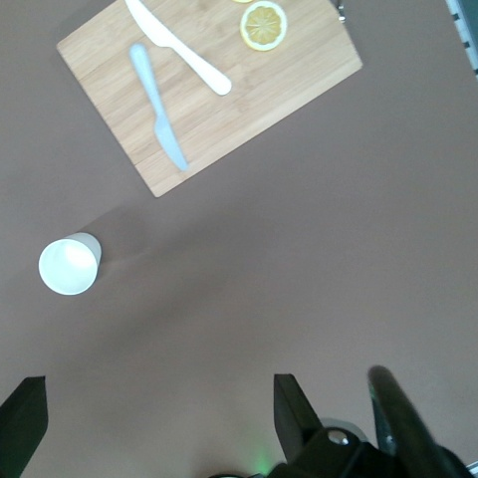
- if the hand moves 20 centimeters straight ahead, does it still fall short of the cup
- yes
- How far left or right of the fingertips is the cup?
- 14.0 centimeters to the left
